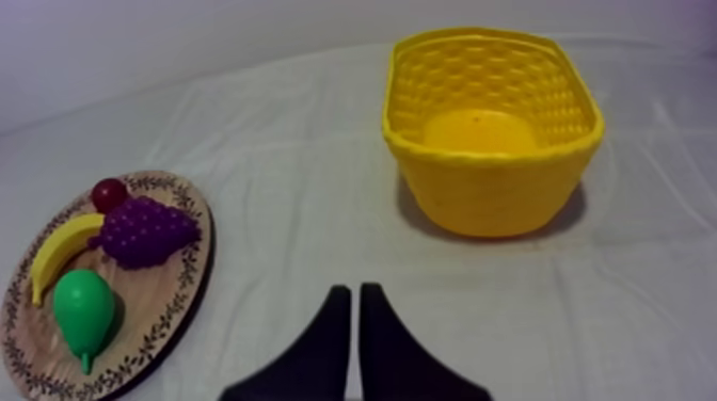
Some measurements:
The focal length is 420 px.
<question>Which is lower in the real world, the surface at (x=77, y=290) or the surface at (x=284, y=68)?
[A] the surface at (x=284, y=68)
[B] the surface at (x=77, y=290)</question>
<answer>[A] the surface at (x=284, y=68)</answer>
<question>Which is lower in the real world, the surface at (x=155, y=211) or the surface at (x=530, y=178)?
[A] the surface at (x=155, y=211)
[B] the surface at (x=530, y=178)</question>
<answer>[A] the surface at (x=155, y=211)</answer>
